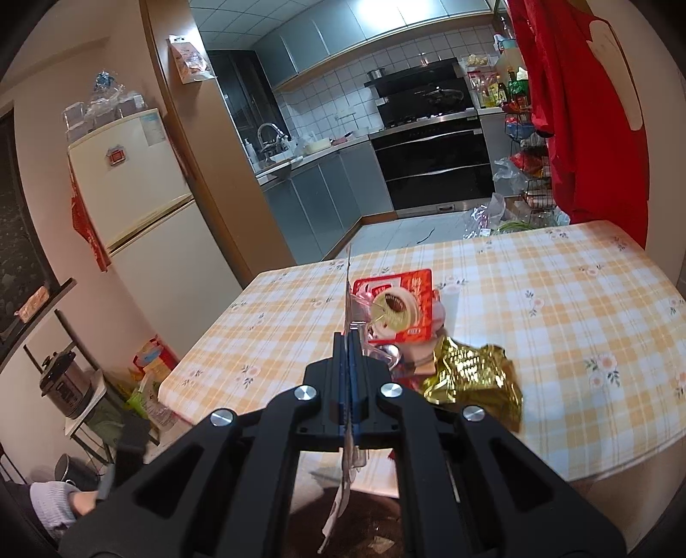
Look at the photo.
**Is it the fridge at <142, 202> or the red snack packet at <399, 305> that's closer to the camera?**
The red snack packet is nearer.

**Give the depth of the spot at pixel <173, 134> relative to the camera.**
Somewhere near 896 millimetres.

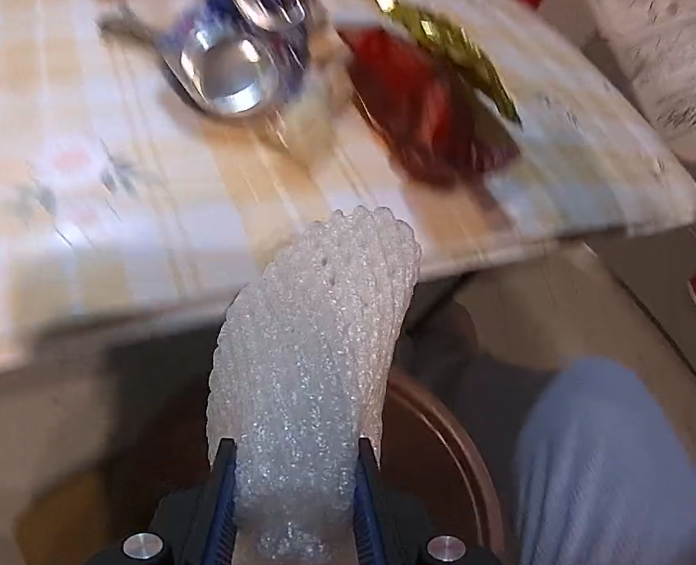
**Is it the spot at pixel <238, 144> or the round brown bin at <460, 458> that's closer to the camera?**
The spot at pixel <238, 144> is nearer.

**Give the depth of the spot at pixel <165, 163> relative to the camera.**
Somewhere near 224 millimetres.

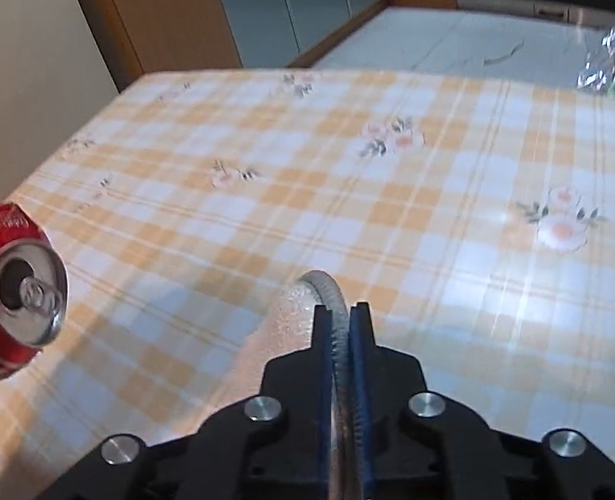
**Is it the spot at pixel <546, 432> or the spot at pixel <55, 231> that's closer to the camera?**
The spot at pixel <546, 432> is nearer.

**Give the depth of the spot at pixel <19, 415> relative to the camera.**
Somewhere near 303 millimetres.

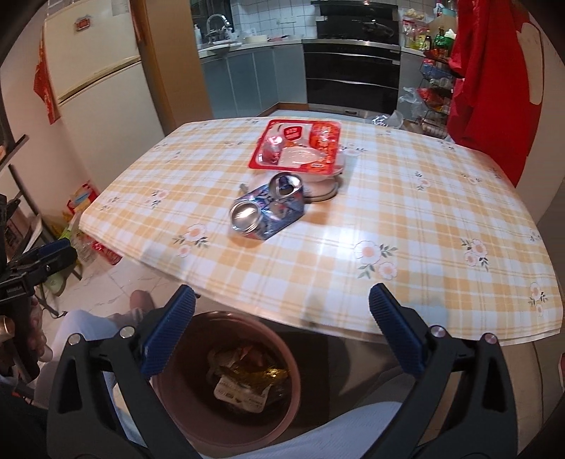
**Is it the desk at <406, 225> or the spot at pixel <371, 150> that's closer to the camera?**
The desk at <406, 225> is nearer.

**Give the depth of the spot at pixel <290, 63> relative to the camera.**
Somewhere near 1690 millimetres.

